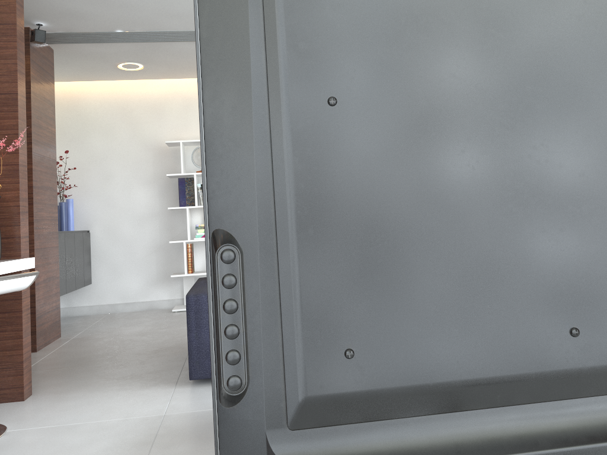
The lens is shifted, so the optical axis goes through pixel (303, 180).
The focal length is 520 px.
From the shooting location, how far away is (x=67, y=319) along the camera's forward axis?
5.50 metres

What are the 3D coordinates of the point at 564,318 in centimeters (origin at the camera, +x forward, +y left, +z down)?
(46, -23, 12)

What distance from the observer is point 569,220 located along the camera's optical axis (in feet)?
1.54

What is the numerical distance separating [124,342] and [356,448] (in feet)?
13.5

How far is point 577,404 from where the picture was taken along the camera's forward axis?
1.53ft

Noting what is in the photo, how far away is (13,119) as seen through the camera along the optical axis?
9.59ft

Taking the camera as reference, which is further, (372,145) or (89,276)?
(89,276)

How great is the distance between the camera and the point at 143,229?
19.1 feet

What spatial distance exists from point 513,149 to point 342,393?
0.26m

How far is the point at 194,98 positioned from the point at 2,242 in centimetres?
343

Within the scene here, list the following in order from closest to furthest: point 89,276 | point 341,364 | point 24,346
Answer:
1. point 341,364
2. point 24,346
3. point 89,276

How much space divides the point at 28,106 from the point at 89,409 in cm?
256

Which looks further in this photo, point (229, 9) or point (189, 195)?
point (189, 195)

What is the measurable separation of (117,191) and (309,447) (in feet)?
19.0

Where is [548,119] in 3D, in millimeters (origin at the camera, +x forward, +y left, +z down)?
(475, -222, -56)

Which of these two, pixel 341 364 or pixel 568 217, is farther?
pixel 568 217

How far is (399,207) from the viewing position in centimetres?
45

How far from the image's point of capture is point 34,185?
4.12 m

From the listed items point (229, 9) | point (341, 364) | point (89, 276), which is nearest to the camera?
point (341, 364)

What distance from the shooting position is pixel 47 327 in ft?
13.9

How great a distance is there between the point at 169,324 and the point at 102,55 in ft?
8.54

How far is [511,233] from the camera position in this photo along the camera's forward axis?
0.46m

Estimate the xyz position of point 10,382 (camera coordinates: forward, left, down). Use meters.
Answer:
(2.81, 1.57, 1.08)
